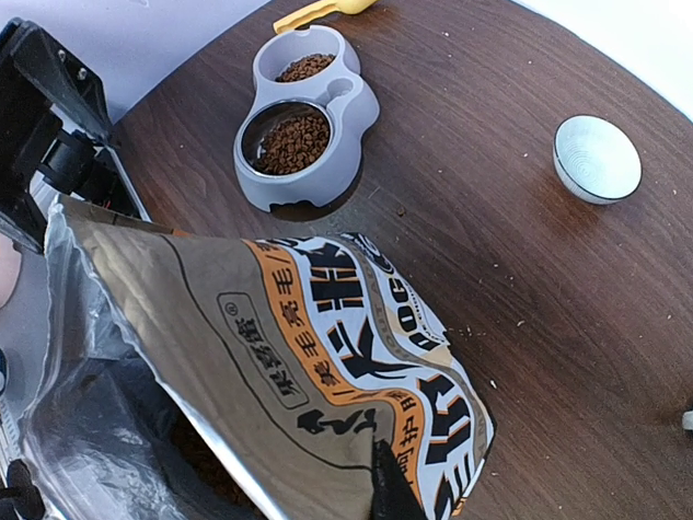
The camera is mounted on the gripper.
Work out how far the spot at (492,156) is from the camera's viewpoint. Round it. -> around 42 cm
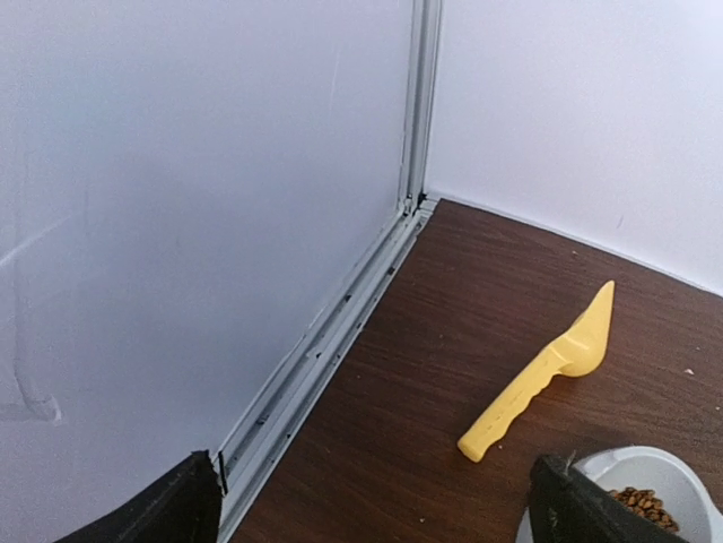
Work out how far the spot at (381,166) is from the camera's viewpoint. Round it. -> around 44 cm
